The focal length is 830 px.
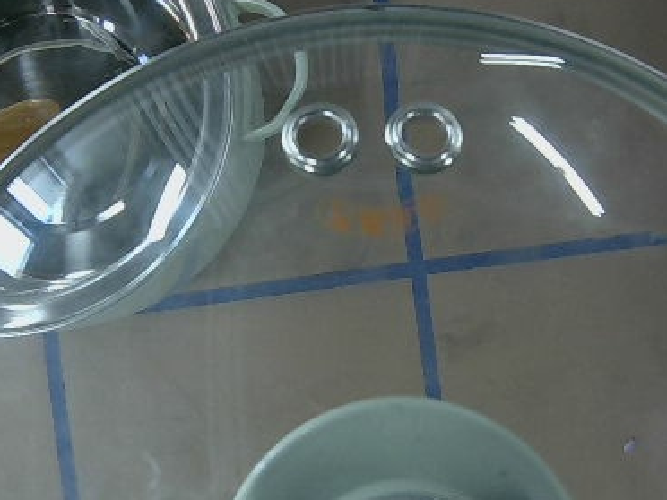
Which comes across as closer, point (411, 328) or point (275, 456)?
point (275, 456)

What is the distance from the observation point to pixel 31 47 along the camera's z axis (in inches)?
19.65

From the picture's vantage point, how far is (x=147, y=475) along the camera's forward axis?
0.239 m

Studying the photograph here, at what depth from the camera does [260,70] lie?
208 millimetres

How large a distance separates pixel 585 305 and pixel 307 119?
36.8 centimetres

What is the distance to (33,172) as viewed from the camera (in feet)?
0.670

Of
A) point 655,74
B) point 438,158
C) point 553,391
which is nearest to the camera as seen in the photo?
point 655,74

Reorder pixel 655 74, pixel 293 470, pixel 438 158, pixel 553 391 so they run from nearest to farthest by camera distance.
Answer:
pixel 293 470
pixel 655 74
pixel 438 158
pixel 553 391

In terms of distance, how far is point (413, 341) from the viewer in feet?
1.656

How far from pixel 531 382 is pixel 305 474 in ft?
1.188

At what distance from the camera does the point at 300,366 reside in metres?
0.494

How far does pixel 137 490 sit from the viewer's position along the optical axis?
23.6cm

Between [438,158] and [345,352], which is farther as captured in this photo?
[345,352]

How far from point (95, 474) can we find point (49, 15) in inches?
13.64

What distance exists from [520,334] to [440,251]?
0.243 feet

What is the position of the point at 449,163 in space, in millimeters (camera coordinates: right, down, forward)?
(32, -24, 231)

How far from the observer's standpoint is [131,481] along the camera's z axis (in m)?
0.236

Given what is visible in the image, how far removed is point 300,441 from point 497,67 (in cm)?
10.9

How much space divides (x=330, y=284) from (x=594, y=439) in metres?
0.176

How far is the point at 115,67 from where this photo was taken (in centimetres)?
50.2

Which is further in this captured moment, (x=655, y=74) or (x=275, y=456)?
(x=655, y=74)

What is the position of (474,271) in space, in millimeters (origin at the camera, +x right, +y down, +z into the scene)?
(88, 13, 515)

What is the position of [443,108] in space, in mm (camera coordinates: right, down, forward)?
(29, -38, 218)
